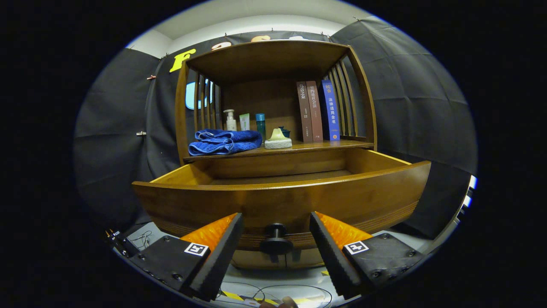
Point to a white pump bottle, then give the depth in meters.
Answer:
(231, 120), 0.556 meters

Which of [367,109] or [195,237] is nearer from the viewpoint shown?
[195,237]

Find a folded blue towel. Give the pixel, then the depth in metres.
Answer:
[224, 141], 0.343 metres

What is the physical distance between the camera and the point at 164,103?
84.3cm

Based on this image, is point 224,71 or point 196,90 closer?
point 196,90

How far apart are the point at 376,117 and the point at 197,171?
101.8 cm

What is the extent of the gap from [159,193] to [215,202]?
10.4 centimetres

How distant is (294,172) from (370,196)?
328 mm

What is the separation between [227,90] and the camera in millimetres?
607

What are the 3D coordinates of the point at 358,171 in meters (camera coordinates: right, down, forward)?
(0.244, 0.039, 0.365)

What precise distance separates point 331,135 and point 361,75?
0.268m

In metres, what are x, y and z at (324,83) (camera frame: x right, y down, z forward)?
(0.179, -0.326, 0.425)

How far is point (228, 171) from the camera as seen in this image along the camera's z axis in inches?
18.27

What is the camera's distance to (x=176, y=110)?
288mm

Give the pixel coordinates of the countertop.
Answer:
[324, 146]

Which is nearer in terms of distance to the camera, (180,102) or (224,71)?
(180,102)

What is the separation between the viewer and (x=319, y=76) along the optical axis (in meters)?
0.547

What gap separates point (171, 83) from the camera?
2.665ft

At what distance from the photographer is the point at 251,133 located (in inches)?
16.31

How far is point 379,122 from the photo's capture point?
69.5cm

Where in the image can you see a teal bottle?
[260, 123]

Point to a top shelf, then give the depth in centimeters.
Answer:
[269, 60], 38.7 centimeters
